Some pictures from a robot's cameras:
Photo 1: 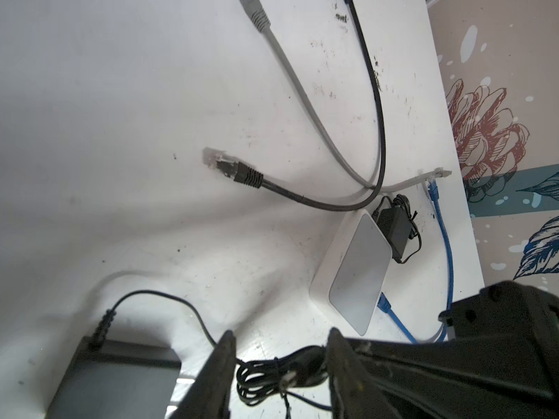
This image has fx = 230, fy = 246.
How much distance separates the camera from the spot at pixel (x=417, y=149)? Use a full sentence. From where the picture was taken, the spot at pixel (x=417, y=149) is about 0.393 m away.
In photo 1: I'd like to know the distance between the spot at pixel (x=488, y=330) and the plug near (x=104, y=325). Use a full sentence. distance from the spot at pixel (x=488, y=330) to the plug near (x=104, y=325) is roughly 0.199 m
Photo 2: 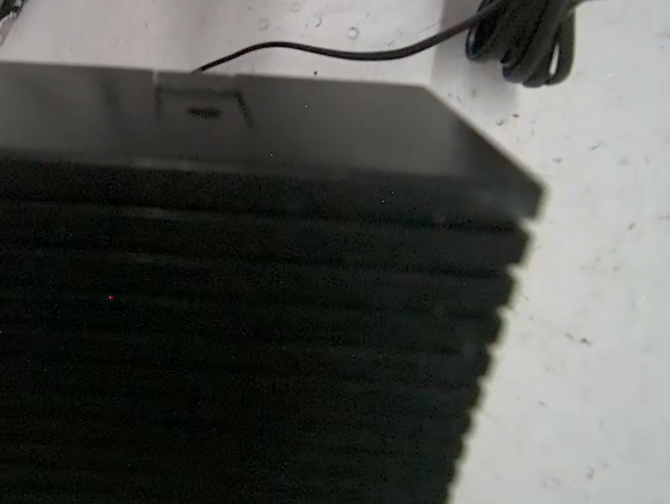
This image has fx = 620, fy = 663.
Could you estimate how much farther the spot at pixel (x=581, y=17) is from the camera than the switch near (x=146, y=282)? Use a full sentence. The spot at pixel (x=581, y=17) sits deeper in the scene than the switch near (x=146, y=282), by 0.127 m.
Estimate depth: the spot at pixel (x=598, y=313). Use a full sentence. The distance between the lens and the spot at pixel (x=598, y=313) is 0.183 m.
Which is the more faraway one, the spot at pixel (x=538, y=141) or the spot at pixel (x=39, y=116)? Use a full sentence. Between the spot at pixel (x=39, y=116) and the spot at pixel (x=538, y=141), the one that lies farther from the camera is the spot at pixel (x=538, y=141).
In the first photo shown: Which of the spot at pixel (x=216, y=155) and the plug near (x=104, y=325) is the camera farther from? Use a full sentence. Of the spot at pixel (x=216, y=155) and the plug near (x=104, y=325), the one sitting further away is the spot at pixel (x=216, y=155).
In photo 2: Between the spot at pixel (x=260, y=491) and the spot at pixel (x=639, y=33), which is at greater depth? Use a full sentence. Measured from the camera, the farther of the spot at pixel (x=260, y=491) and the spot at pixel (x=639, y=33) is the spot at pixel (x=639, y=33).
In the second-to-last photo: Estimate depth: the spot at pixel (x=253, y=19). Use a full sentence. The z-distance from the camera to the spot at pixel (x=253, y=19) is 0.212 m.
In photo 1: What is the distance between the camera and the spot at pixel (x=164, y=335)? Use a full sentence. The distance between the lens and the spot at pixel (x=164, y=335) is 0.148 m.
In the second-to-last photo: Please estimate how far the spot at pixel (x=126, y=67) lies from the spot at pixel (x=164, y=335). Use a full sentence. The segment joining the spot at pixel (x=126, y=67) and the spot at pixel (x=164, y=335) has a length of 0.161 m.
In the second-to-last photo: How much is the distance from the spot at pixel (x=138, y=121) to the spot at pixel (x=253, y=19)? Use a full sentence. A straight line from the spot at pixel (x=138, y=121) to the spot at pixel (x=253, y=19) would be 0.143 m long.
